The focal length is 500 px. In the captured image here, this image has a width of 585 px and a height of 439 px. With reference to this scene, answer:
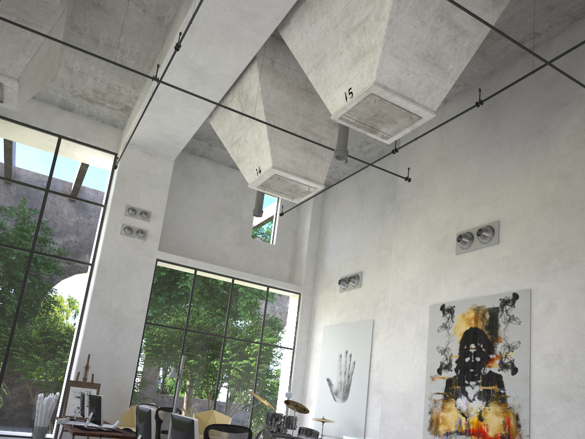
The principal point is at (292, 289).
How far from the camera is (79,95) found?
12.9 meters

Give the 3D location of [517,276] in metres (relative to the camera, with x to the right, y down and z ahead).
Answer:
(3.93, -0.23, 8.77)

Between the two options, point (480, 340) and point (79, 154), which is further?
point (79, 154)

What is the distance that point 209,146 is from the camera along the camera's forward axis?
1471cm

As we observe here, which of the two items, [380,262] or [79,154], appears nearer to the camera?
[380,262]

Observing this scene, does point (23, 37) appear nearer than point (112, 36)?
Yes

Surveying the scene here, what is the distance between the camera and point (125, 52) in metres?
11.0

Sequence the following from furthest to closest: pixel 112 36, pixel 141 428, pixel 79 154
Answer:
pixel 79 154
pixel 112 36
pixel 141 428

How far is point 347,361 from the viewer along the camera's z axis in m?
13.4

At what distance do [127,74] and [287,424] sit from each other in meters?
9.07

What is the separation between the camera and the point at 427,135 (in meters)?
11.8

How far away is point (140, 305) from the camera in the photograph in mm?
13096

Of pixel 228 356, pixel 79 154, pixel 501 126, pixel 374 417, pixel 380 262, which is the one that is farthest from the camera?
pixel 228 356

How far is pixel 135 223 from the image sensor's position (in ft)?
43.7

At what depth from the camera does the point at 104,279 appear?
12745mm

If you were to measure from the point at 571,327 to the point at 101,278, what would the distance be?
10.4m

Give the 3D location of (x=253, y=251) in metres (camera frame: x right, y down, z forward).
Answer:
(-1.23, -1.18, 15.82)

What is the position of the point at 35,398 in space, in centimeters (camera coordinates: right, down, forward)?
(-1376, 581, 2683)

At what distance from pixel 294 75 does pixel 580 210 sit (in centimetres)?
587

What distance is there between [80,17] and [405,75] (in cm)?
705

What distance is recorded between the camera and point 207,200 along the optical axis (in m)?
15.3

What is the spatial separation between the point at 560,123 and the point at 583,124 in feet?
1.49

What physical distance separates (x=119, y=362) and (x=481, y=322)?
8.63 m
